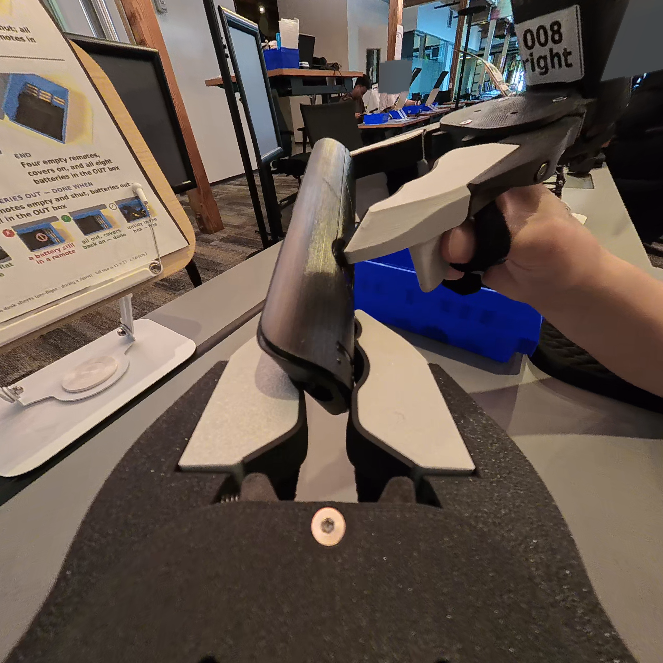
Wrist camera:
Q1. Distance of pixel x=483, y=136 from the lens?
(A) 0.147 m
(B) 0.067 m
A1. A

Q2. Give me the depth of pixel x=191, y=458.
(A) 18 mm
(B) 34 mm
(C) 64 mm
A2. C

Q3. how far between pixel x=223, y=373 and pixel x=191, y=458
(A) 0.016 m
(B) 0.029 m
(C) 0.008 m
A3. B

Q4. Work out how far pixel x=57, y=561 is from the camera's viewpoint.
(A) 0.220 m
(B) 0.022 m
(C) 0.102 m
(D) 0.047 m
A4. A

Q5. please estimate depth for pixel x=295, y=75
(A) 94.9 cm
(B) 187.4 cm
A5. B

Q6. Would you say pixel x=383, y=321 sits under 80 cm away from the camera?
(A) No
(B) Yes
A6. B

